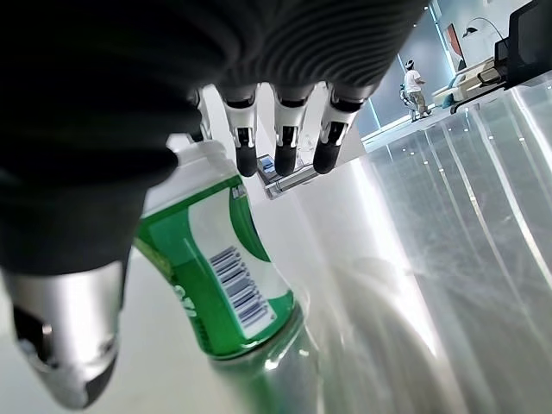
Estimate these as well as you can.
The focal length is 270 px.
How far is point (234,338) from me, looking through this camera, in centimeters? Maybe 9.4 centimeters.
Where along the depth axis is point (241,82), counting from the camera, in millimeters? 78 millimeters from the camera.
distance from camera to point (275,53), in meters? About 0.067 meters.
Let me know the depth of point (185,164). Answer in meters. Somewhere near 0.089 meters.
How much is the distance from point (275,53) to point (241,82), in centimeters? About 1.4 centimeters.
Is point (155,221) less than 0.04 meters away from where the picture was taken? Nope
